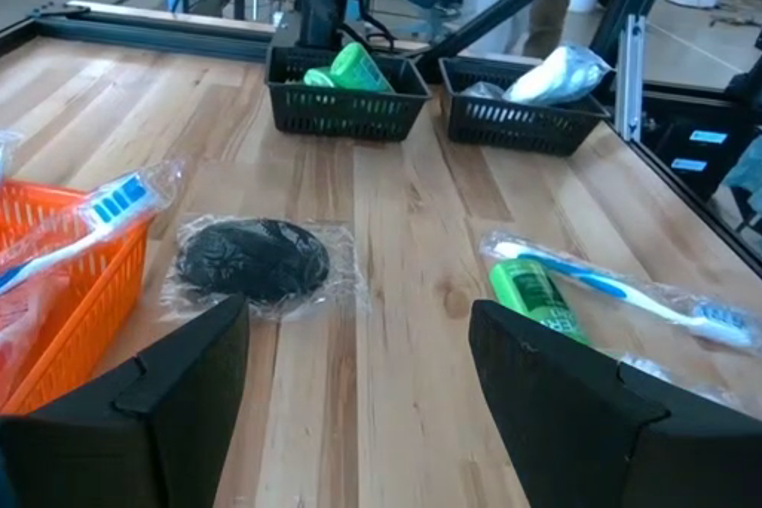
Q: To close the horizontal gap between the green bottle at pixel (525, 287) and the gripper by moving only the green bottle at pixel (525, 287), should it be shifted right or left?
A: left
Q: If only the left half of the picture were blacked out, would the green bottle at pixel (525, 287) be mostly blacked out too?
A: no
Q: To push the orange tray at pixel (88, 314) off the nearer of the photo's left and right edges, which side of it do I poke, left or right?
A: right
